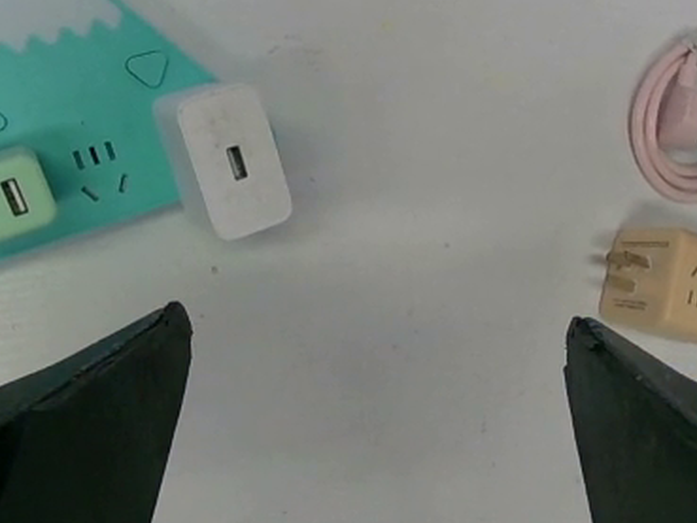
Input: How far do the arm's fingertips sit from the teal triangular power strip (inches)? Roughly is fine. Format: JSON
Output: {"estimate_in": 8}
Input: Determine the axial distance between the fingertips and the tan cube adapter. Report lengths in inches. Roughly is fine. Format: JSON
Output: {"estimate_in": 6}
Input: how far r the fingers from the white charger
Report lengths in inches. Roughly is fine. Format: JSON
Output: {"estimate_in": 6}
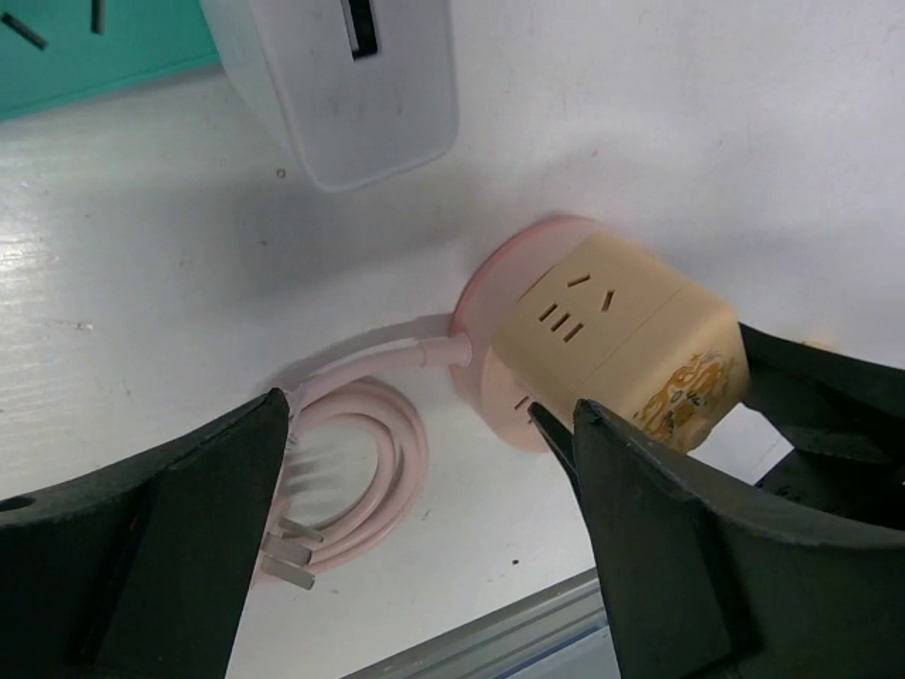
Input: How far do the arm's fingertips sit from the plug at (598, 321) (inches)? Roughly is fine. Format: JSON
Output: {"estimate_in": 2}
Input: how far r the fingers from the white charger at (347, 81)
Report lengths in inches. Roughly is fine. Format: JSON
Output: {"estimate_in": 3}
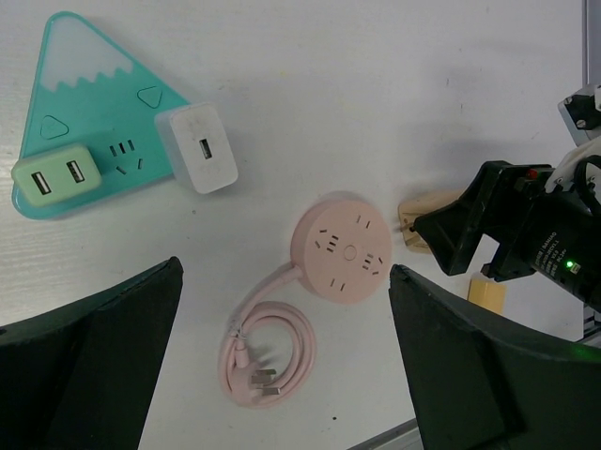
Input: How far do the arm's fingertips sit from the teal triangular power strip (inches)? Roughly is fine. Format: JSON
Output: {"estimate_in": 8}
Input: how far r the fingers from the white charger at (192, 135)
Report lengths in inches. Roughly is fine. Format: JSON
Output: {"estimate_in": 5}
